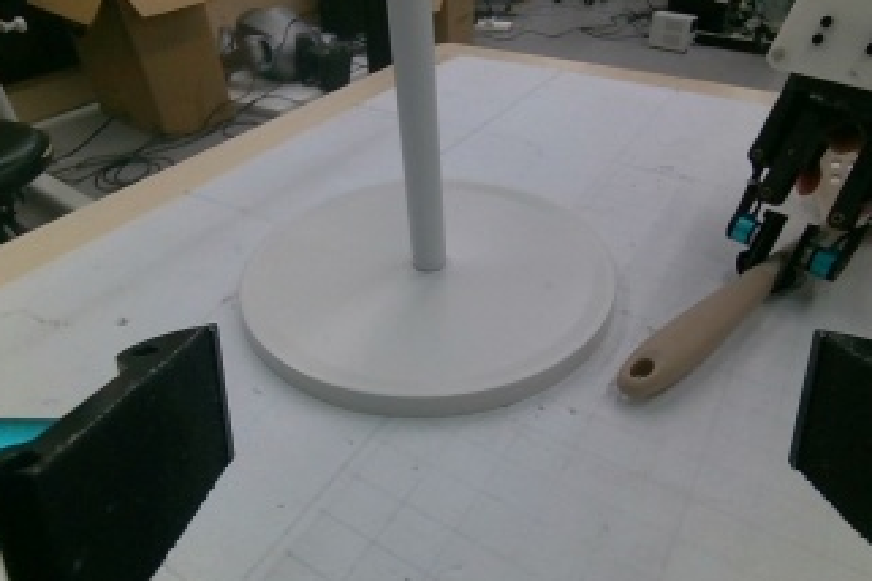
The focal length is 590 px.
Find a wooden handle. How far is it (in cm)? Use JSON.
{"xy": [680, 346], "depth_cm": 27.2}
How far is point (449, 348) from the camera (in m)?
0.286
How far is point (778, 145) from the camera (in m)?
0.313
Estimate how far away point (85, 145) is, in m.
2.090
